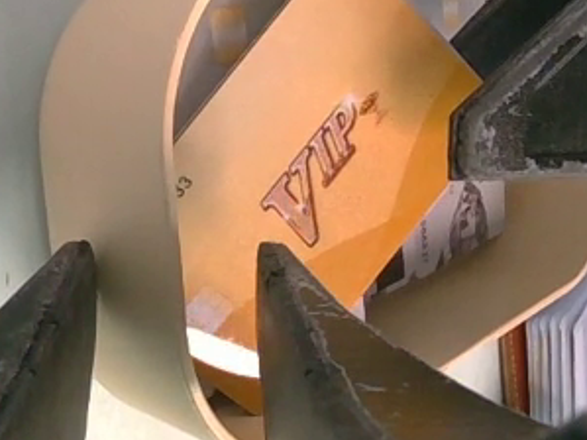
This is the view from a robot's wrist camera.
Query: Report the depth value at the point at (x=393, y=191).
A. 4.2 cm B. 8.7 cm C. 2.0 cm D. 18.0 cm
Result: D
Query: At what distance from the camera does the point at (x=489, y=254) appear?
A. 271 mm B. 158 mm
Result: A
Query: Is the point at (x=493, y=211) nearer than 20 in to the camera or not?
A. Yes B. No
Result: A
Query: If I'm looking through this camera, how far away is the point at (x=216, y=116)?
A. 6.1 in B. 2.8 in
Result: A
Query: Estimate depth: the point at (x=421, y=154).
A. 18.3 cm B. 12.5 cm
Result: A
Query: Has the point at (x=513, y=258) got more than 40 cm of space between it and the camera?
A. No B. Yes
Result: A
